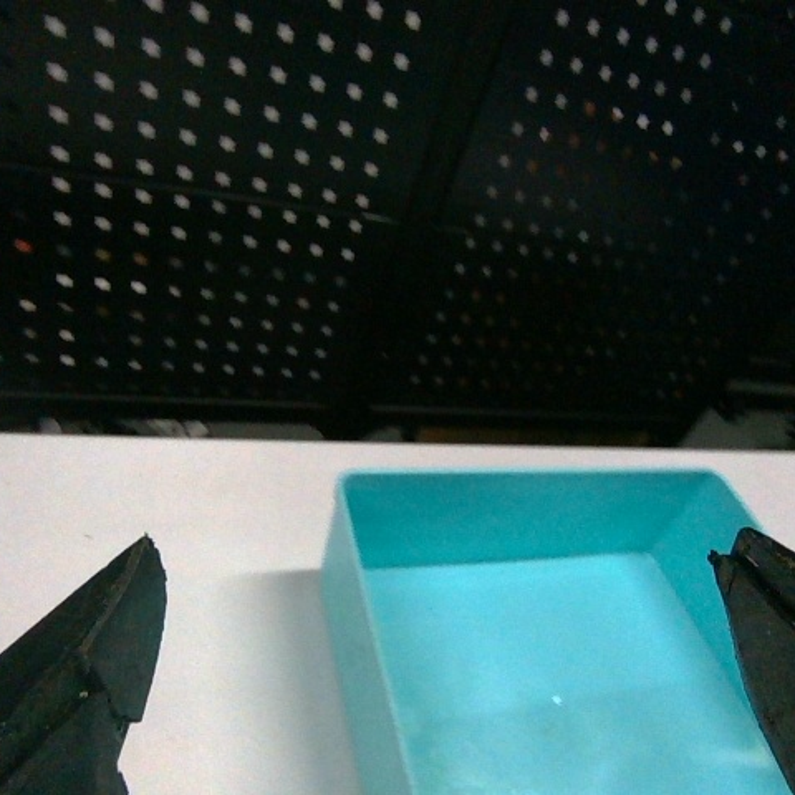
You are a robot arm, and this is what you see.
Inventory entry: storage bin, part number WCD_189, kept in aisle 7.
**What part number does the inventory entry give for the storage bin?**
WCD_189

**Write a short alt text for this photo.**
An open container sits on a white surface between two dark gripper fingers, with a black perforated panel behind.

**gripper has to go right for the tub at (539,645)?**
yes

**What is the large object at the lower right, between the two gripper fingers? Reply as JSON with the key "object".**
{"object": "turquoise open-topped bin"}

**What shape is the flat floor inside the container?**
Roughly rectangular

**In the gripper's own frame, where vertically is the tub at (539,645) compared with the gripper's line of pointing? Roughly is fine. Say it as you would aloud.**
down: thirty-two centimetres

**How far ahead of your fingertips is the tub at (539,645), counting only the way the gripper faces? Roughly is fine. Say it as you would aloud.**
twenty-six centimetres

